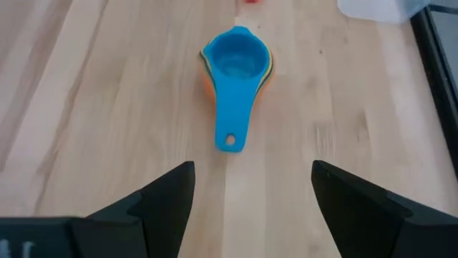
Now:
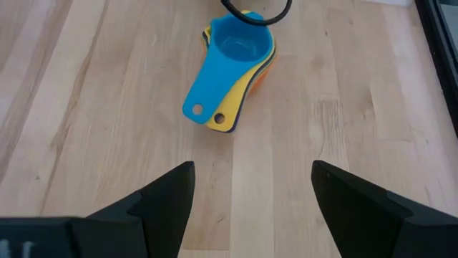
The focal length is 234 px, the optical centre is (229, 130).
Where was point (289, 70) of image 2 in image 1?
[283, 90]
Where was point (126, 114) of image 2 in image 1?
[117, 136]
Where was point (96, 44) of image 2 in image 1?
[88, 64]
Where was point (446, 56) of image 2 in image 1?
[439, 76]
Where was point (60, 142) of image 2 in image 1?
[48, 166]
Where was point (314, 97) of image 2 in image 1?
[308, 119]
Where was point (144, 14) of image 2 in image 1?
[138, 33]
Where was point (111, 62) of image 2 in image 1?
[103, 82]
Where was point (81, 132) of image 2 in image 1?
[70, 156]
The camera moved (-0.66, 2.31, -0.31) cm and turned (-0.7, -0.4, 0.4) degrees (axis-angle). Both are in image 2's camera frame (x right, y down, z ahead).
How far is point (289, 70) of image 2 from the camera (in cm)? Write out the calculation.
Match in image 1: (283, 90)
Lens distortion: small
With the camera's turn undone = (283, 90) rotated by (0.7, 0.4, -0.4) degrees = (285, 87)
Disparity in y = 87 - 70 = 17 px
Pixels from centre = 87 - 130 = -43 px
Depth = (focal length * move down - pixels from centre * move ahead) / disparity = (234 * 2.31 - (-43) * (-0.31)) / 17 = (540.54 - 13.33) / 17 = 527.21 / 17 = 31.0 cm
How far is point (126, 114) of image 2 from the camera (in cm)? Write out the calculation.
Match in image 1: (117, 136)
Lens distortion: small
With the camera's turn undone = (117, 136) rotated by (0.7, 0.4, -0.4) degrees = (119, 134)
Disparity in y = 134 - 114 = 20 px
Pixels from centre = 134 - 130 = 4 px
Depth = (focal length * move down - pixels from centre * move ahead) / disparity = (234 * 2.31 - 4 * (-0.31)) / 20 = (540.54 - (-1.24)) / 20 = 541.78 / 20 = 27.1 cm
